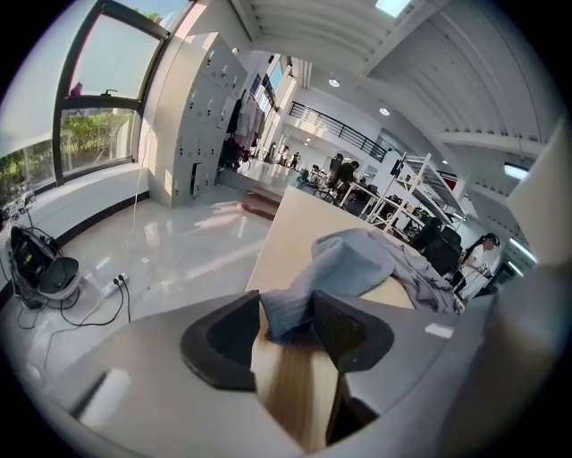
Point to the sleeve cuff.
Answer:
(291, 309)

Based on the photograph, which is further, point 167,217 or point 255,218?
point 255,218

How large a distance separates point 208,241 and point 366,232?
122.0 centimetres

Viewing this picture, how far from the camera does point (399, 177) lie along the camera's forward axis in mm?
1940

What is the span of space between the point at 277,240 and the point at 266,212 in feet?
5.780

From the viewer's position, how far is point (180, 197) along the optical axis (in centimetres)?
132.5

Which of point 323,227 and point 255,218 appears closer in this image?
point 323,227

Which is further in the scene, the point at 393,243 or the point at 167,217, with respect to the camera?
the point at 167,217

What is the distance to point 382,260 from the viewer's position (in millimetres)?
281

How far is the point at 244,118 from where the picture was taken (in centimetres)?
203.1

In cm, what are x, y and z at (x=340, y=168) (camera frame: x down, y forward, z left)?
(-145.5, 304.1, -138.3)

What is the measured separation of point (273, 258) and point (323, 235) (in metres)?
0.160

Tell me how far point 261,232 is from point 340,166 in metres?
2.654

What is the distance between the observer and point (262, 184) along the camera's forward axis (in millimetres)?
2449

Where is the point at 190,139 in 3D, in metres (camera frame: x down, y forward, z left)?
(-0.903, 1.084, 0.960)

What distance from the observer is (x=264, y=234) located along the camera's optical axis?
62.95 inches

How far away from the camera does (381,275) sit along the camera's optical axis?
0.220m

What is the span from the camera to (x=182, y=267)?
0.839m
